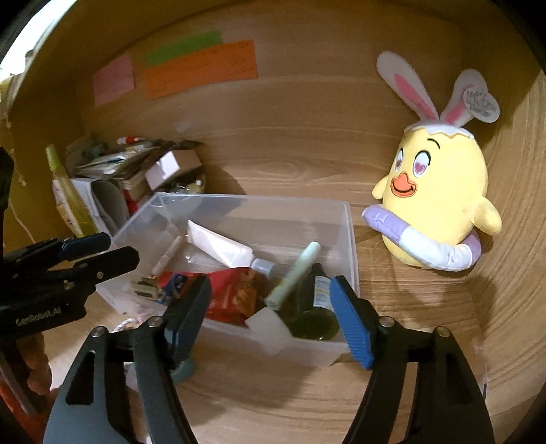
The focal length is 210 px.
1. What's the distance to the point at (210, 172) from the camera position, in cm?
Roughly 36.3 cm from the viewpoint.
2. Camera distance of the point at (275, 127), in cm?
Around 29.2 cm.
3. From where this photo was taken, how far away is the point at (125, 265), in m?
Close to 0.126 m.
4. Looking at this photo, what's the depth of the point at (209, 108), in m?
0.289 m or so.
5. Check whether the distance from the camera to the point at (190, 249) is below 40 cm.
Yes.
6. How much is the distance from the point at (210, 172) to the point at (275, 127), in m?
I get 0.145 m.
